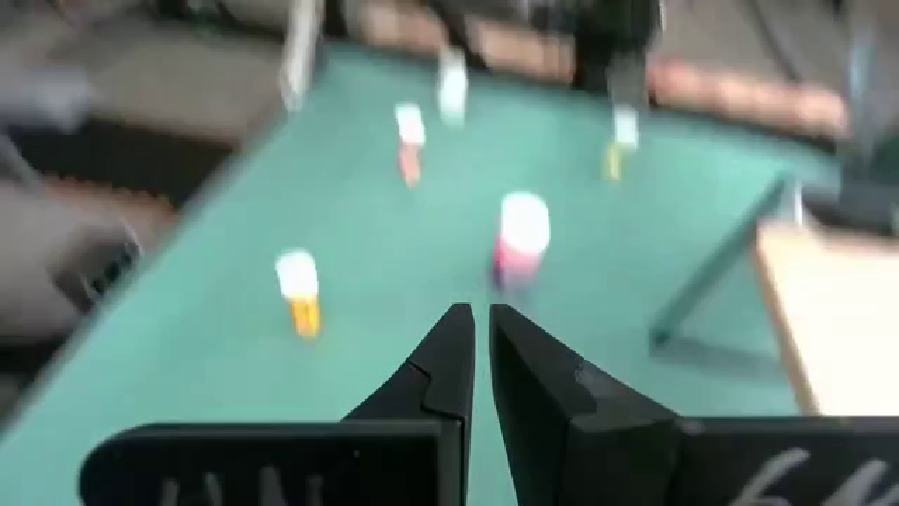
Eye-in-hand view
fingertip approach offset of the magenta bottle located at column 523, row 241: 0.239 m
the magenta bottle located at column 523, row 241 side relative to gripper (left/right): right
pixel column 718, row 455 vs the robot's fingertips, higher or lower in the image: lower
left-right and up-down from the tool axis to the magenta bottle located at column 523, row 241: right: 0.049 m, down: 0.061 m
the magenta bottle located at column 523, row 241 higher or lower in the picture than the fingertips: higher
